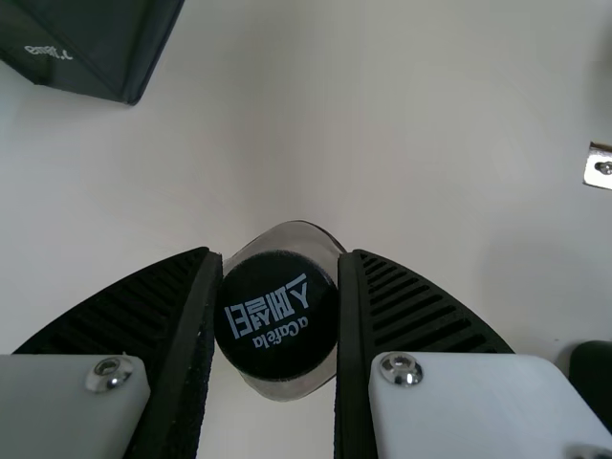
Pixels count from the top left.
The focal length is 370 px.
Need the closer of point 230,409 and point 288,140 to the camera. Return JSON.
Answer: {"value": "point 230,409"}
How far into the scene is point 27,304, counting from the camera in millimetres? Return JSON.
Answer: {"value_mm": 351}
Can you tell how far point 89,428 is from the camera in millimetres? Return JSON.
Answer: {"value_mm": 57}
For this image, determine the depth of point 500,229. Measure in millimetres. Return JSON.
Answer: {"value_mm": 305}
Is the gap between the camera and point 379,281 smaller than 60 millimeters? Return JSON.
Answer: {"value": false}
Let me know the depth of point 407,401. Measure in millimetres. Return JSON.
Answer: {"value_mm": 62}
